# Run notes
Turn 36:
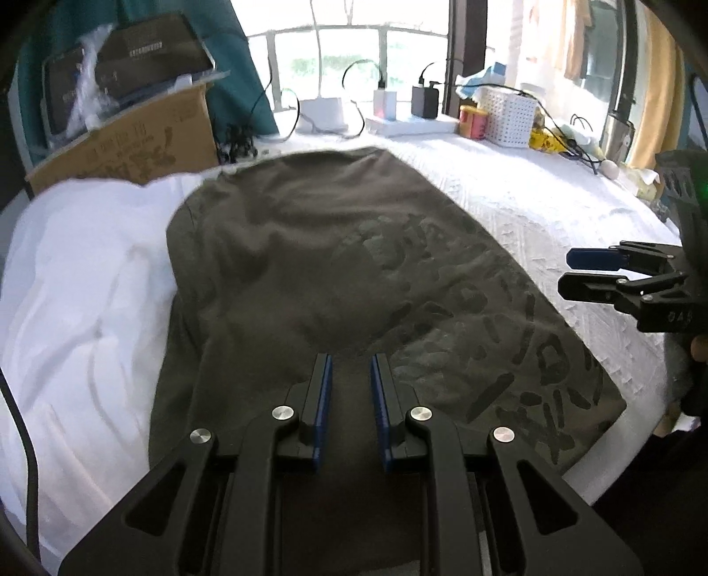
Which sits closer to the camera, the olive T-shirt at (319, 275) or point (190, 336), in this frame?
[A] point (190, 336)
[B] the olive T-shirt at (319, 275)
[A] point (190, 336)
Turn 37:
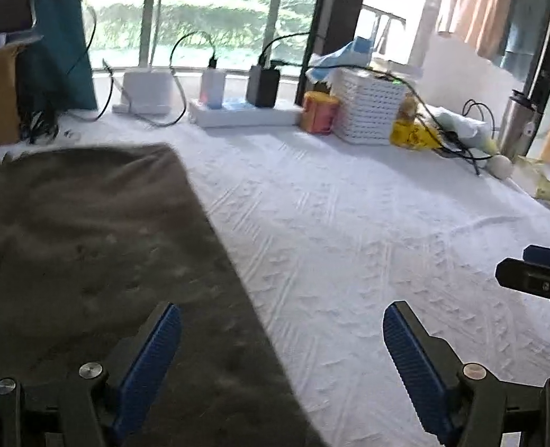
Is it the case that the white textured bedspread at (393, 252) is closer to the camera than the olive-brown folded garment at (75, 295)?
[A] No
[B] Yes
[A] No
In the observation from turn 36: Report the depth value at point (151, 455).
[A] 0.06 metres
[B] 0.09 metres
[B] 0.09 metres
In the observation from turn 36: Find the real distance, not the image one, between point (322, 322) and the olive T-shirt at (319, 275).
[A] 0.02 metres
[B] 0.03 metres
[B] 0.03 metres
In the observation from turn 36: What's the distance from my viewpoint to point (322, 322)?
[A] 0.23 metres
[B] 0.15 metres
[B] 0.15 metres
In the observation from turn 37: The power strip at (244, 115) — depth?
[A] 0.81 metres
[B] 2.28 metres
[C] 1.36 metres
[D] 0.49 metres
[D] 0.49 metres
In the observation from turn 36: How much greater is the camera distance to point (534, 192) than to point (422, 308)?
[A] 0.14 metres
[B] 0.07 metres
[A] 0.14 metres
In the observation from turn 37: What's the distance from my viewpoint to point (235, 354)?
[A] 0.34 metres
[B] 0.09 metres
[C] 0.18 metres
[C] 0.18 metres
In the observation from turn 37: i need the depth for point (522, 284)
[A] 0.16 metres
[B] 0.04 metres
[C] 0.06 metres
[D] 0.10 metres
[A] 0.16 metres
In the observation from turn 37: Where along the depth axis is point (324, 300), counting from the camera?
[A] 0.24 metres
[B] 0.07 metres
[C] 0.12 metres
[A] 0.24 metres
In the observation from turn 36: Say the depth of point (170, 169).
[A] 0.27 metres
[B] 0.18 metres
[A] 0.27 metres
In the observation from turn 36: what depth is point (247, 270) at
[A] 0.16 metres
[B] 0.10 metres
[A] 0.16 metres
